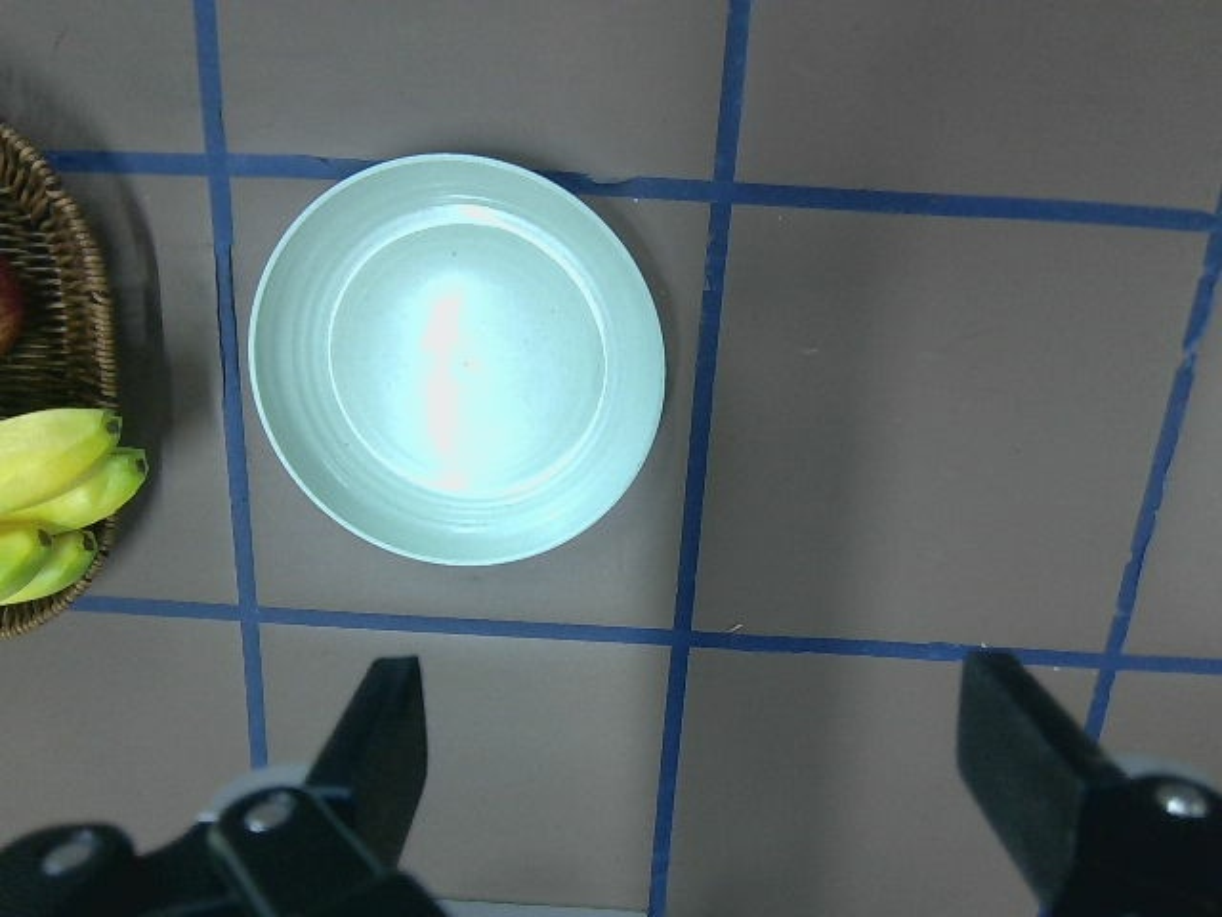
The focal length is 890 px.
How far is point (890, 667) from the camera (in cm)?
49.5
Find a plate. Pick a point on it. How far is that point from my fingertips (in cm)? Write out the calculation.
Where the fingertips would meet: pixel (690, 672), depth ~ 15.9 cm
Plate: pixel (461, 358), depth ~ 43.5 cm
Ahead = object depth - fingertip depth = 43.5 - 15.9 = 27.6 cm
Right of the fingertips ~ -9.2 cm
Down from the fingertips ~ -8.6 cm
Distance = sqrt(ahead**2 + right**2 + down**2) = sqrt(27.6**2 + (-9.2)**2 + (-8.6)**2) = 30.3 cm
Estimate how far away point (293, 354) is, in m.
0.426
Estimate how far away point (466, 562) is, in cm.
44.3
